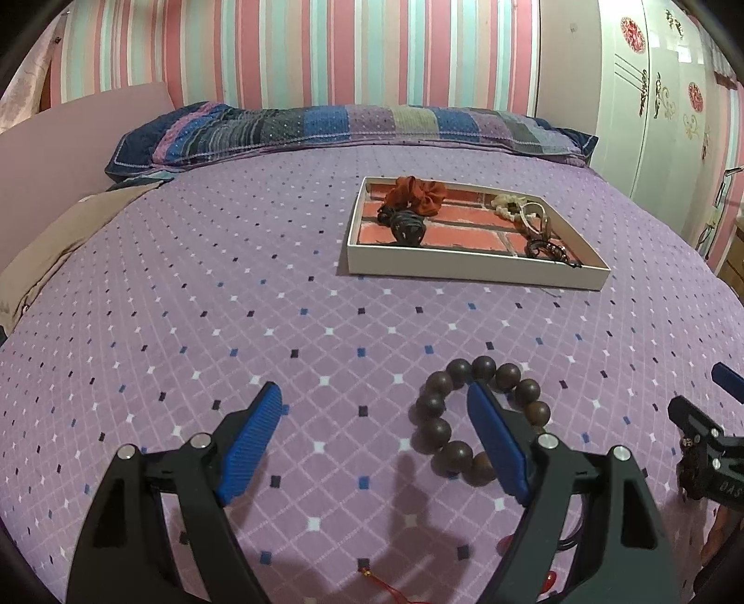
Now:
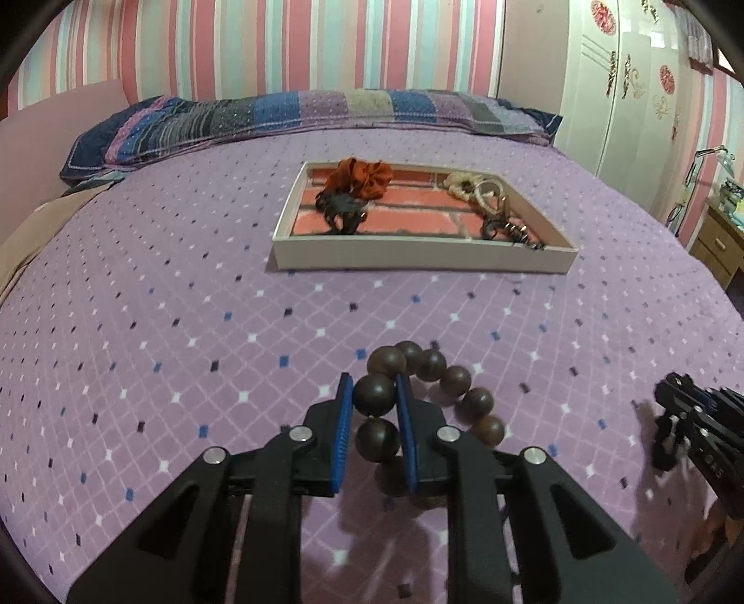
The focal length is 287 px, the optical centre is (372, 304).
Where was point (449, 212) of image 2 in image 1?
[497, 230]
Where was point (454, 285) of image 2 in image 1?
[504, 296]
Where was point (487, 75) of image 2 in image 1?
[525, 94]
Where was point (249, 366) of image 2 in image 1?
[329, 355]
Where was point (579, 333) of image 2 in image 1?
[609, 343]
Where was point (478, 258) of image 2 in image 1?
[524, 274]
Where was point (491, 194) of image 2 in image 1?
[534, 215]
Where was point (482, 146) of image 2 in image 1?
[523, 167]
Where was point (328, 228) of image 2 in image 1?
[393, 239]
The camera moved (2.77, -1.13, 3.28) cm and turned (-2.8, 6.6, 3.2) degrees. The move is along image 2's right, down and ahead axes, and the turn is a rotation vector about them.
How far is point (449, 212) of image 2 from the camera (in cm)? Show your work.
Same point in image 1: (497, 230)
Lens distortion: too large to triangulate
Estimated depth ~ 37.0 cm
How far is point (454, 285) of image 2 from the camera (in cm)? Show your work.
Same point in image 1: (504, 296)
Lens distortion: too large to triangulate
Estimated depth ~ 25.7 cm
